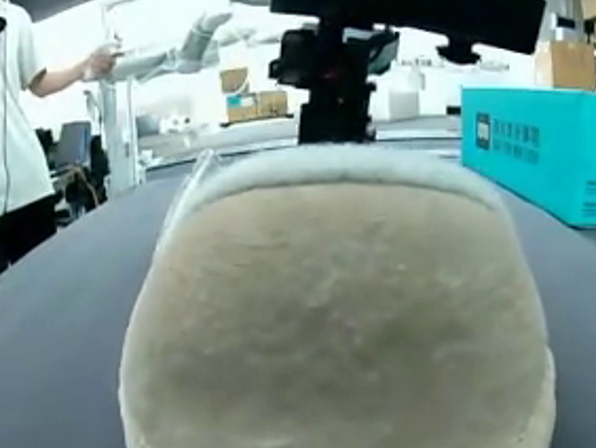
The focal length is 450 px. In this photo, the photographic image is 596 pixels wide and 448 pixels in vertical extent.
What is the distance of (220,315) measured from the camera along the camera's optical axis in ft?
0.187

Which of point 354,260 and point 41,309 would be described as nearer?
point 354,260

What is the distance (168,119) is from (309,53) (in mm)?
4721

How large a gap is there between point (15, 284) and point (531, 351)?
52.2 cm

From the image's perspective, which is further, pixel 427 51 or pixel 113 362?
pixel 427 51

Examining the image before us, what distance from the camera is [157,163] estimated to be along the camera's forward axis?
4.436 feet

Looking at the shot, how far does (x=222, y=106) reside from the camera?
4.483 metres

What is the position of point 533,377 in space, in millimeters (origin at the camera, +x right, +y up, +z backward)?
(34, -21, -55)

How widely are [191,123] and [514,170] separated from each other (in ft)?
14.550

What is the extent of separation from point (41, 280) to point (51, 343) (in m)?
0.181

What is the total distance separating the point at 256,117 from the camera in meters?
4.484

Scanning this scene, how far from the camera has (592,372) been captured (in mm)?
174

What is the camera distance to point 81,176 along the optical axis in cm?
218.0

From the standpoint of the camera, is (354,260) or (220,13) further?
(220,13)

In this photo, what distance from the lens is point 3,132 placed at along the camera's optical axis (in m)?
0.986

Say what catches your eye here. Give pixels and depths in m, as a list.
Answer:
- shoe (328, 370): 0.054 m

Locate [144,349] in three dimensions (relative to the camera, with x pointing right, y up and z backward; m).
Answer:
(-0.023, -0.017, -0.060)

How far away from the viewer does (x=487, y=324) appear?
5.5 centimetres
